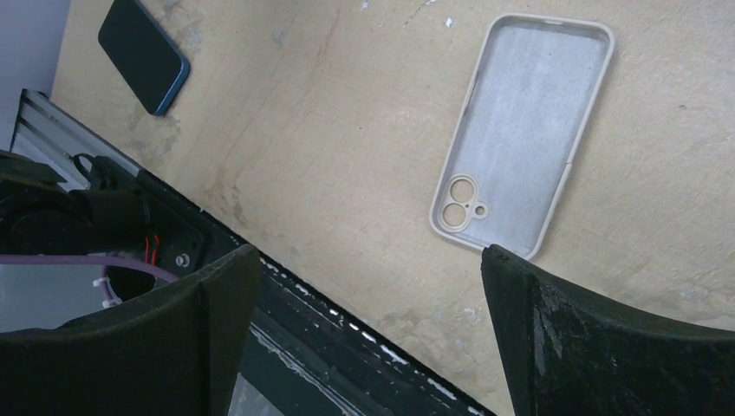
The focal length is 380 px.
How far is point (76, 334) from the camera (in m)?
0.06
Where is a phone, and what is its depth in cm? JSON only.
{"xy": [149, 61], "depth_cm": 39.0}
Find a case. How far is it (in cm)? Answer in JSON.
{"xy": [544, 54], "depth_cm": 23.9}
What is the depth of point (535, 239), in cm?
24.5
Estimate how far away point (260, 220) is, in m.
0.34
